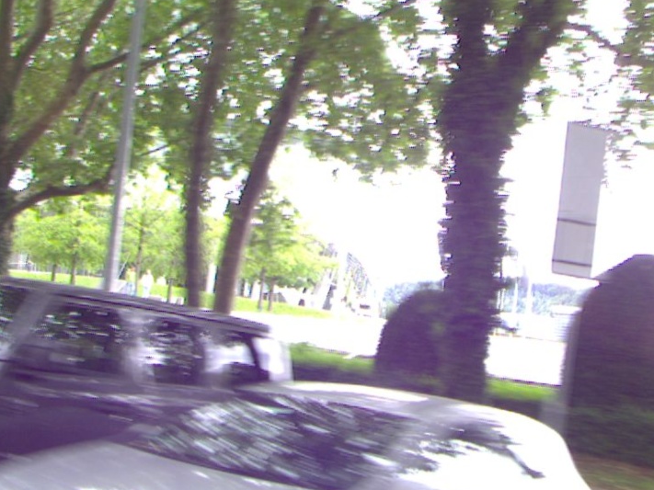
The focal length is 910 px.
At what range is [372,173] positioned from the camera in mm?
25830

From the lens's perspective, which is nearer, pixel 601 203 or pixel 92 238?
pixel 601 203

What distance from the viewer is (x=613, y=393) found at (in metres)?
15.1

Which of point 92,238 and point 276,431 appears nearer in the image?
point 276,431

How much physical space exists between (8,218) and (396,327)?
10.6m

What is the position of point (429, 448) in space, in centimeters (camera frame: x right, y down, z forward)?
(48, 91, 417)

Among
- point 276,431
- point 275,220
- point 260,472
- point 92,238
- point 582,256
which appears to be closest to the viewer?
point 260,472

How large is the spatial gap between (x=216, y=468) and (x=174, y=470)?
0.79 ft

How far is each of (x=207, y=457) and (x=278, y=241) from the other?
70.5 ft

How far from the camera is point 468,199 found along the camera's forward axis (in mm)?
15308

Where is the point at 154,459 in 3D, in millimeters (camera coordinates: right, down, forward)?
(-808, 961, 4200)

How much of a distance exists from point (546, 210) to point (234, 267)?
474 inches

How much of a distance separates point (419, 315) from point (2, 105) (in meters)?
11.9

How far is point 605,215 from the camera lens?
24.9 feet

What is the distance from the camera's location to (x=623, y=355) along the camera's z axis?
15.2 meters

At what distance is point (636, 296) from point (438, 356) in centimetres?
408

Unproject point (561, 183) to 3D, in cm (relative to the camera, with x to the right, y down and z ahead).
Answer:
(194, -48, 751)

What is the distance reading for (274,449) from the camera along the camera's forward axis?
205 inches

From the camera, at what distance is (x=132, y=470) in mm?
3810

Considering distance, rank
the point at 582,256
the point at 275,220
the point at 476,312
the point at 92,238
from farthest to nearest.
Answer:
the point at 92,238, the point at 275,220, the point at 476,312, the point at 582,256

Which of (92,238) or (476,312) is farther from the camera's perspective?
(92,238)

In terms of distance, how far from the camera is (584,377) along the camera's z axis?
15.5 metres

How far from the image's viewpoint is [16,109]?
85.9ft
